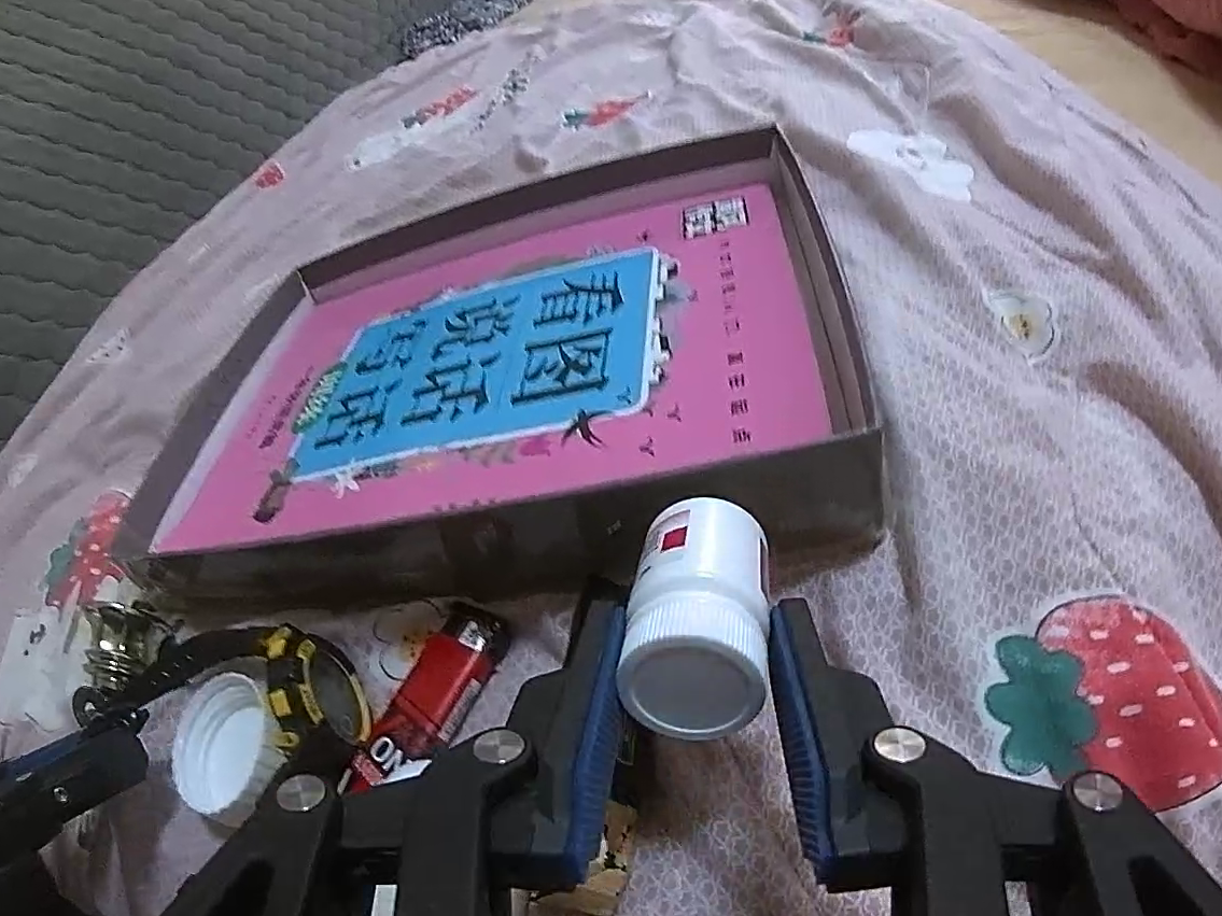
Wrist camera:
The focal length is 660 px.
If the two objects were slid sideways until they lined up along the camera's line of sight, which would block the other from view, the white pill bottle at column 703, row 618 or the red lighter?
The white pill bottle.
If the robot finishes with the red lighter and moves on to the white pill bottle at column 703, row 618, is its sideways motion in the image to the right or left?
Right.
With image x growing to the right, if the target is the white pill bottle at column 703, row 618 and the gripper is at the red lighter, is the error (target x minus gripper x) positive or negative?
Positive.
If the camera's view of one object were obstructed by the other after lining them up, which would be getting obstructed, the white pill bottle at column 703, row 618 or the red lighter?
The red lighter.
